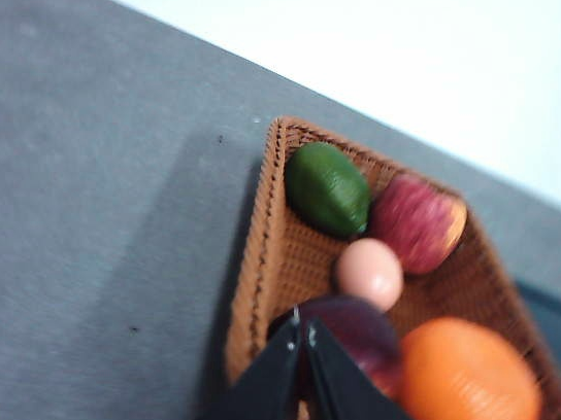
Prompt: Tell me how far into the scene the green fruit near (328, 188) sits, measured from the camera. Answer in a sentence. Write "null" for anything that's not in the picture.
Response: The camera is 35.2 cm from the green fruit near (328, 188).

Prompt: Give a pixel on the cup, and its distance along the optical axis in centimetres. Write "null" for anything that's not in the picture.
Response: null

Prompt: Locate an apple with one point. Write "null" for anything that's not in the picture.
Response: (418, 221)

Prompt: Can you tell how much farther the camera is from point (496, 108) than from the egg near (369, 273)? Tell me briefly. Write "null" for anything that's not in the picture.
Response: Something like 42.5 cm.

